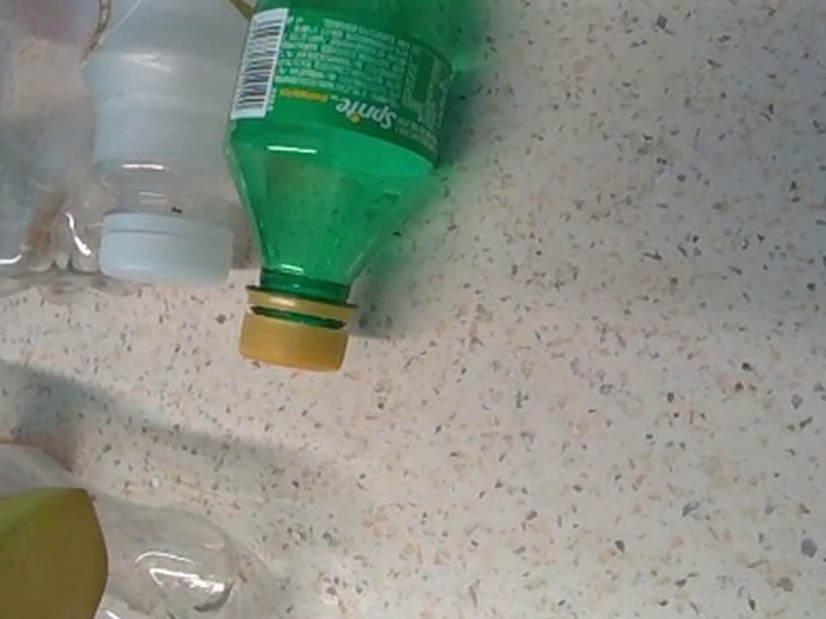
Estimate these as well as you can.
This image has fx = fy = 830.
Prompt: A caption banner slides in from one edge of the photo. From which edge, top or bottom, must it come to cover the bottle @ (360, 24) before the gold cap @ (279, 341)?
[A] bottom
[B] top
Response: B

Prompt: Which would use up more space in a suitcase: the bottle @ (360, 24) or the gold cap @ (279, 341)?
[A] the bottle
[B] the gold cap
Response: A

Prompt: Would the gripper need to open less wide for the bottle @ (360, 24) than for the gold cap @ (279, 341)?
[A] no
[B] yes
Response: A

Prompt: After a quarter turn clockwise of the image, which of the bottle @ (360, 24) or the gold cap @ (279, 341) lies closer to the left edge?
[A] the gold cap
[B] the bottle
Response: A

